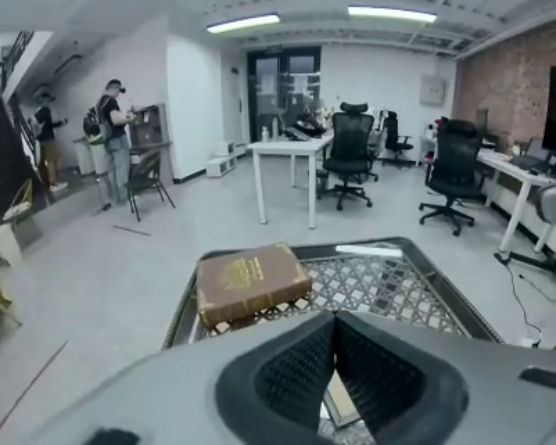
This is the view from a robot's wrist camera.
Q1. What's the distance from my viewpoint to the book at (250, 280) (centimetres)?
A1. Depth: 43.0 cm.

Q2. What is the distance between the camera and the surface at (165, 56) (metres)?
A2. I'd estimate 2.607 m.

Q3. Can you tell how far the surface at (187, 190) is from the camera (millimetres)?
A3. Depth: 3213 mm.

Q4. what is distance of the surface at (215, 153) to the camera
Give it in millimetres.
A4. About 4157 mm from the camera.

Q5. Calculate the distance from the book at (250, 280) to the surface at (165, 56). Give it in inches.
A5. Around 149.3 in, point to point.

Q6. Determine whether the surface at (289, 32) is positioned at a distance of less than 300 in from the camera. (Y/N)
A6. Y

